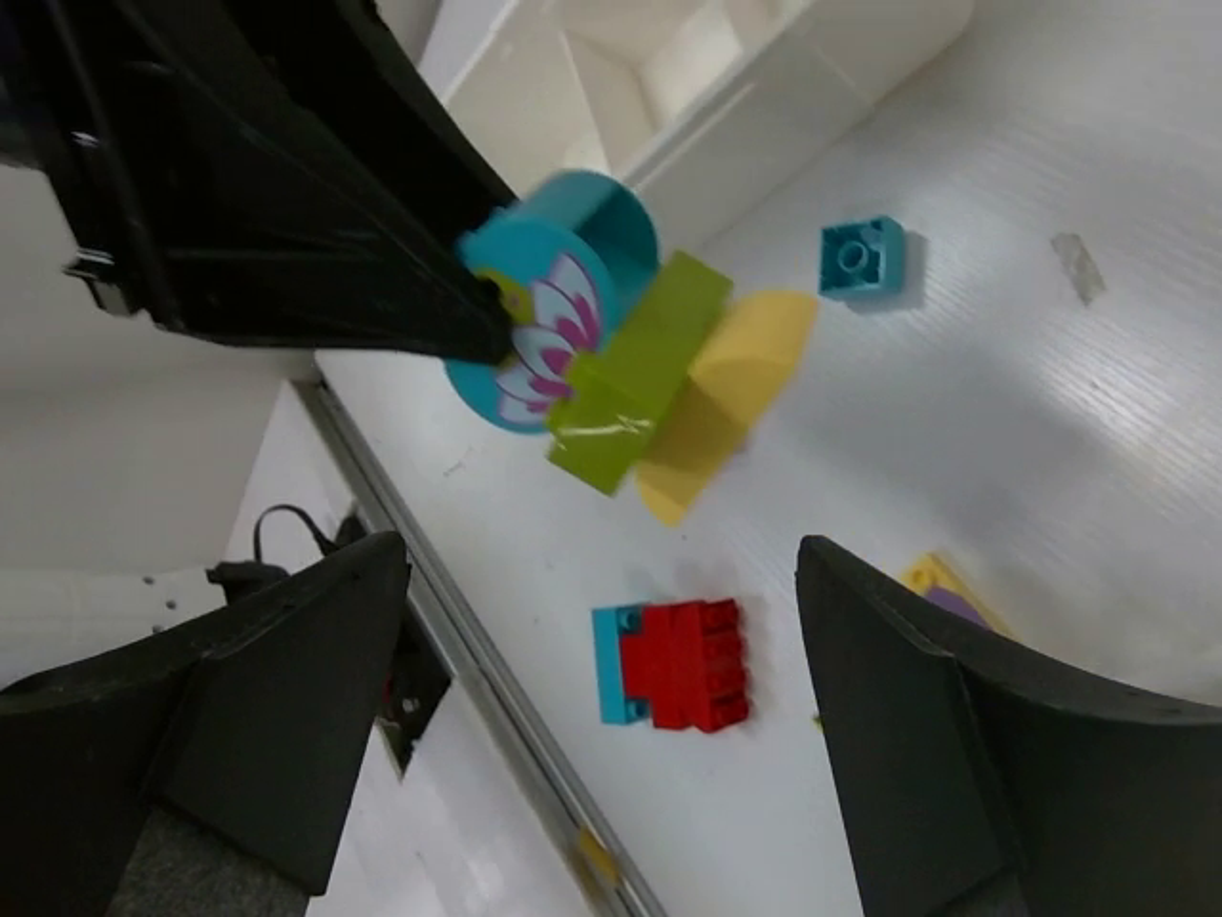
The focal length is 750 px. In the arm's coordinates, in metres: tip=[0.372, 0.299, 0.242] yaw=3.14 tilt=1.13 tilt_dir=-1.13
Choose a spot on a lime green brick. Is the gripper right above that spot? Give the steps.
Lime green brick: pixel (625, 386)
Where the gripper would land: (976, 533)
Gap right in the picture ≈ 0.000 m
Gap up in the picture ≈ 0.034 m
Picture right, in the arm's axes = (cos(yaw), sin(yaw)) = (cos(3.14), sin(3.14)) = (-1.000, 0.002)
Picture up, in the arm's axes = (-sin(yaw), cos(yaw)) = (-0.002, -1.000)
Move = gap right × picture right + gap up × picture up = 0.000 × (-1.000, 0.002) + 0.034 × (-0.002, -1.000) = (0.000, -0.034) m
Target = tip + move = (0.372, 0.299) + (0.000, -0.034) = (0.372, 0.265) m
Distance to move = √(0.000² + (-0.034)²) = 0.034 m
Lined up (within 0.02 m)? 0.034 ≥ 0.02, so no
